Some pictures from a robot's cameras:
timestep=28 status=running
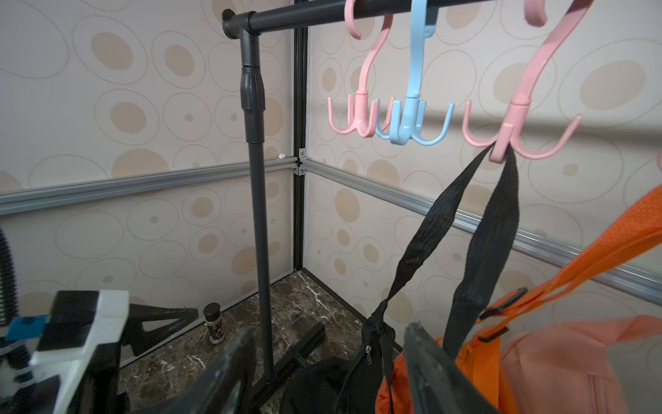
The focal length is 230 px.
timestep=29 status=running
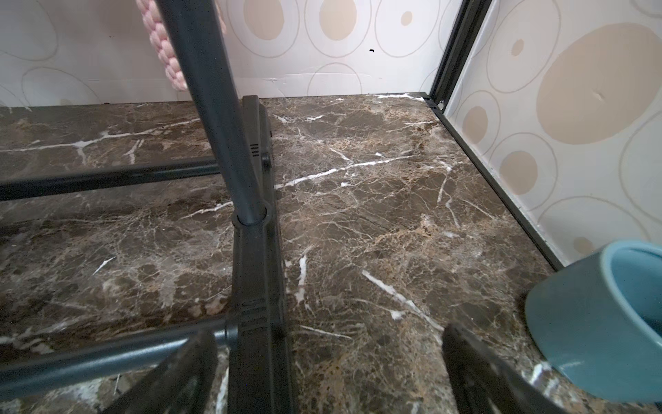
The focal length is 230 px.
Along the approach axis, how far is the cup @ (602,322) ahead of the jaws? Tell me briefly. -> 3.1 cm from the fingertips.
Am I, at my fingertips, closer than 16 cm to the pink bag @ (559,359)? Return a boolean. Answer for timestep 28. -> false
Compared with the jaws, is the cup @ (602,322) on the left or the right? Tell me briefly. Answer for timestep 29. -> Right for the cup @ (602,322).
